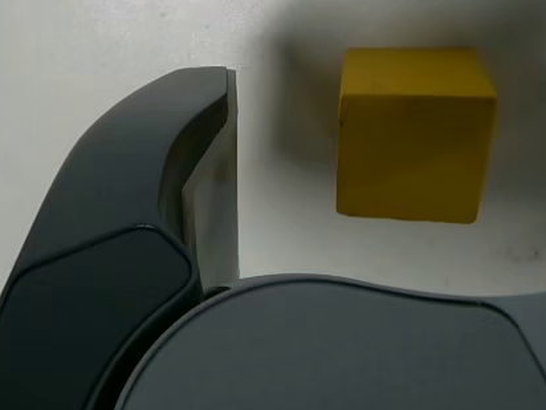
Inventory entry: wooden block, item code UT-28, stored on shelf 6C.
Let's figure out how wide the yellow cube near <414, 133> is. Answer in millimeters. Leave out the unit.
=> 41
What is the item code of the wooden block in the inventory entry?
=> The item code of the wooden block is UT-28.
Camera-to-yellow cube near <414, 133> range (millimeters)? Leave out the unit.
=> 144
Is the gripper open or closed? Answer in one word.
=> Open
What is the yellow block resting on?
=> The yellow block is resting on a pale, whitish surface.
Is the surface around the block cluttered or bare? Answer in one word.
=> Bare
